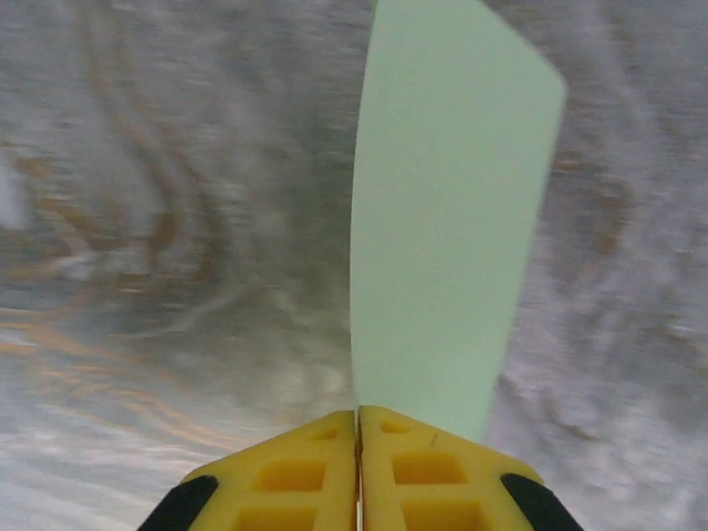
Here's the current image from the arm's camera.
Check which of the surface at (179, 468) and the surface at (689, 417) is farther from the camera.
The surface at (689, 417).
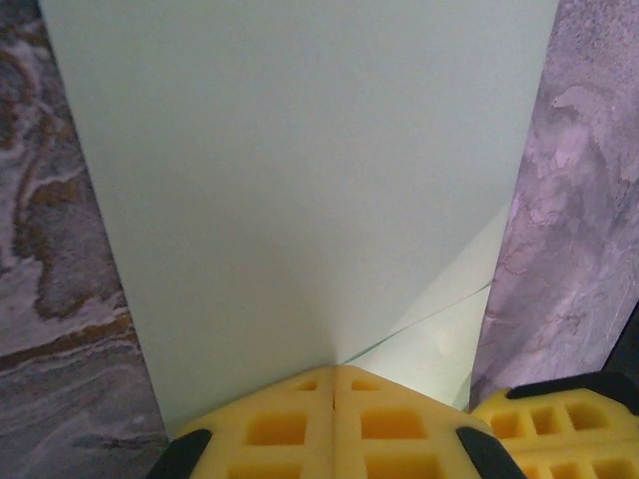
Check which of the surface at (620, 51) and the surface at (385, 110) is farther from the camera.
The surface at (620, 51).
